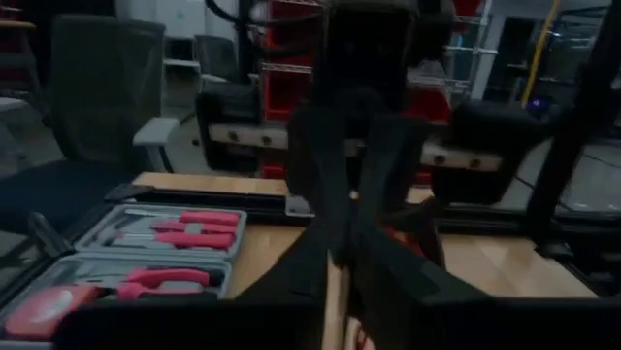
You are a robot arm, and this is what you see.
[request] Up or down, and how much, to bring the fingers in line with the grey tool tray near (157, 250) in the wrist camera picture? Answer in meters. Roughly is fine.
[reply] down: 0.17 metres
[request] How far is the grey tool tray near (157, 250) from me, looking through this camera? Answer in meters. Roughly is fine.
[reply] 0.41 metres
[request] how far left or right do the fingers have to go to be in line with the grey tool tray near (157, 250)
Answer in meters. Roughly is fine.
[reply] left: 0.21 metres
